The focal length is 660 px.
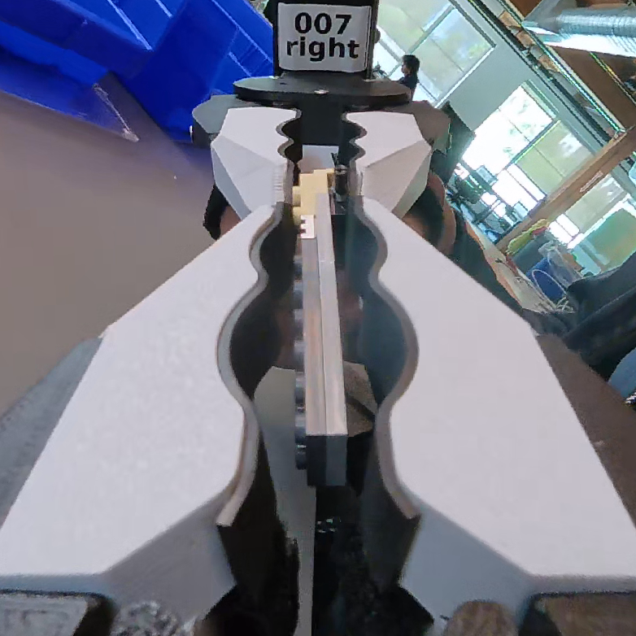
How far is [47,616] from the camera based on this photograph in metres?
0.06

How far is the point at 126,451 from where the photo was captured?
0.08 meters

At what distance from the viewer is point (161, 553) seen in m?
0.07

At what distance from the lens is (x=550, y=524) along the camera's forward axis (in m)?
0.07

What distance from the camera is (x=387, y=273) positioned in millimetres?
107

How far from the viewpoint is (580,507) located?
0.07 metres

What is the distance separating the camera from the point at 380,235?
116mm

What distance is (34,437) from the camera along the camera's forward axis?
0.261ft

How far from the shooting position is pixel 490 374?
0.09 meters

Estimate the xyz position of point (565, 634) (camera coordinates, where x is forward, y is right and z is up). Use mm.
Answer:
(61, 22, -28)
